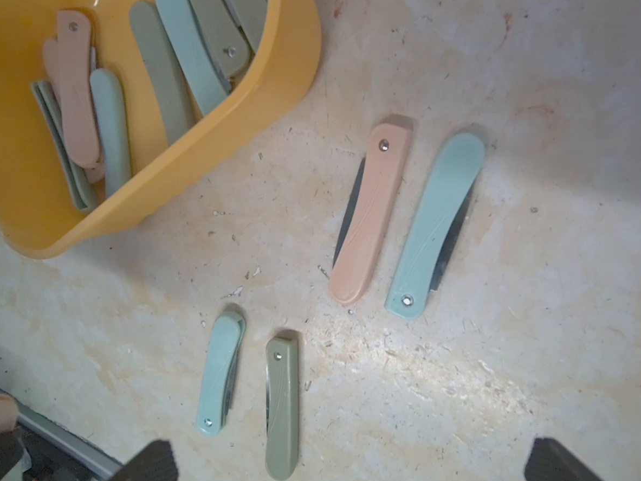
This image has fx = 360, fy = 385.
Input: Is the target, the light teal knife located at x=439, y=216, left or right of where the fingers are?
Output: The light teal knife located at x=439, y=216 lies to the gripper's right.
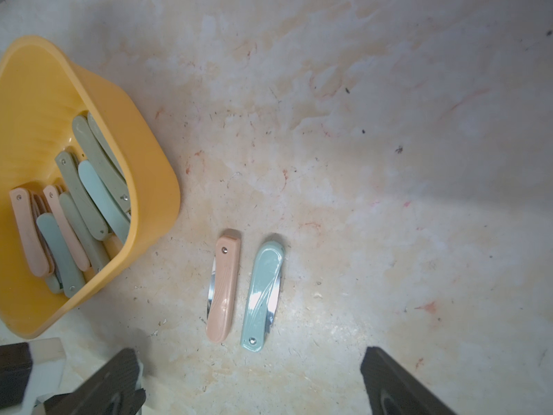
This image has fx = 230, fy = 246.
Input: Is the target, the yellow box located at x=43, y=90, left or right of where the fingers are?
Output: The yellow box located at x=43, y=90 lies to the gripper's left.
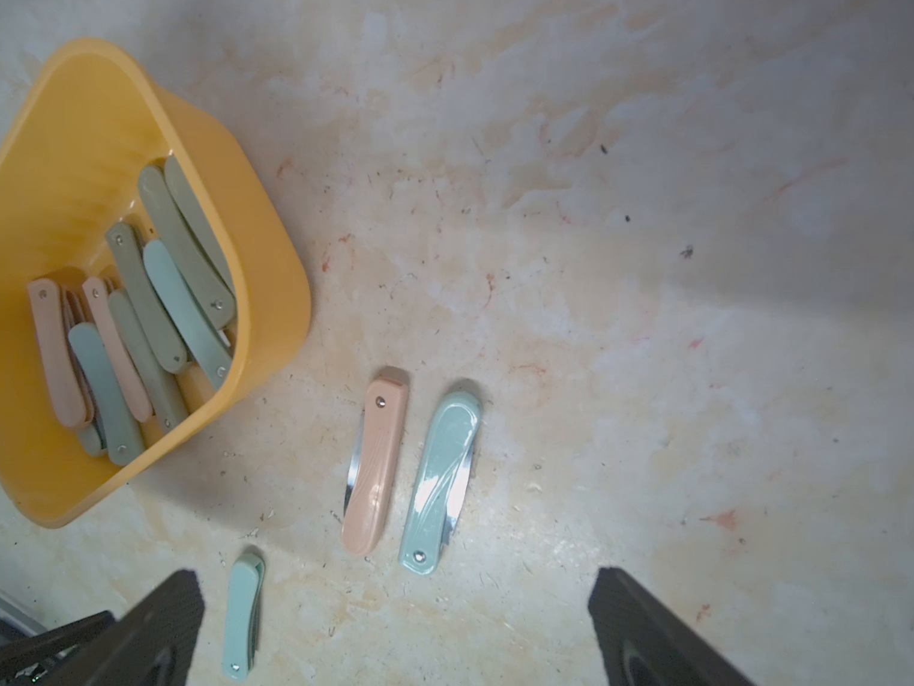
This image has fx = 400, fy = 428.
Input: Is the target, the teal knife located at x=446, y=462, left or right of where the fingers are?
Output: The teal knife located at x=446, y=462 lies to the gripper's right.
